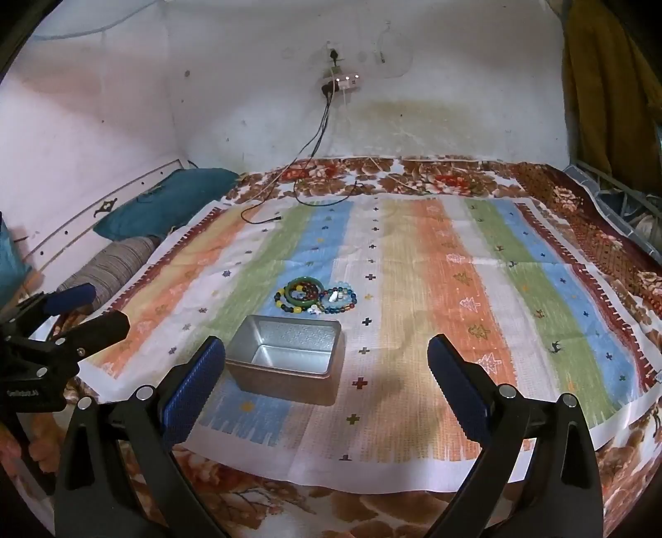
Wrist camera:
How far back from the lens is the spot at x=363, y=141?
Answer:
about 1029 mm
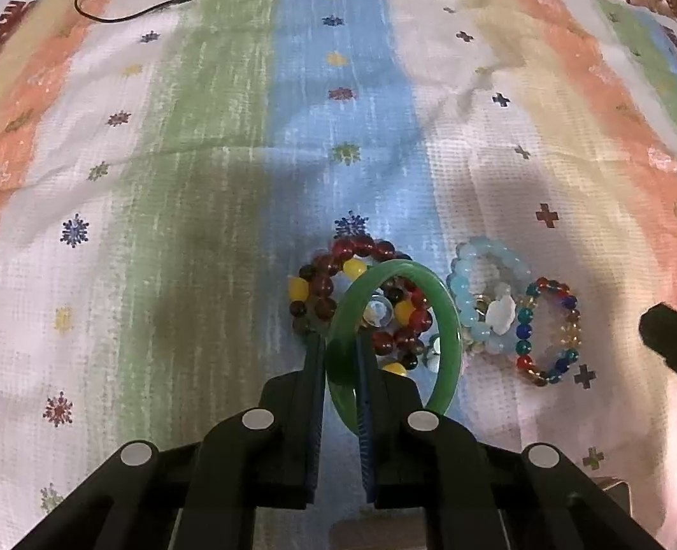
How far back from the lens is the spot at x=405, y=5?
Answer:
about 349 mm
